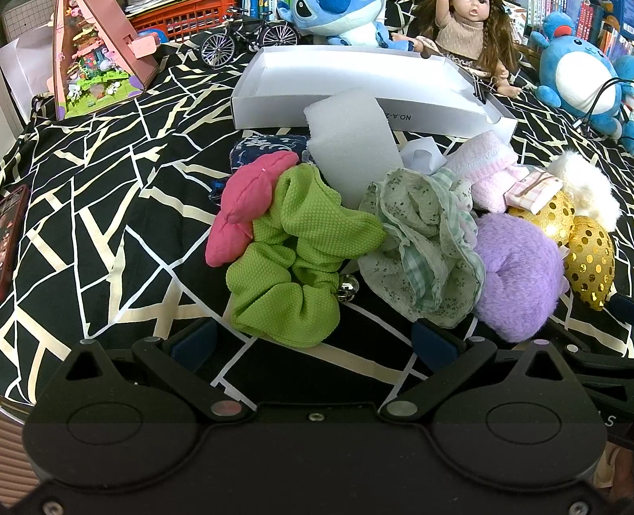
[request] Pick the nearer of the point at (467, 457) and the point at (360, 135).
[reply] The point at (467, 457) is nearer the lens.
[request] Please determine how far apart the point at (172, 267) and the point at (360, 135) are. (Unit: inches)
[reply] Best guess: 5.5 inches.
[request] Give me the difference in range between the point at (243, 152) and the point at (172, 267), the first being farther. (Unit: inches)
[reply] Close to 1.1 inches.
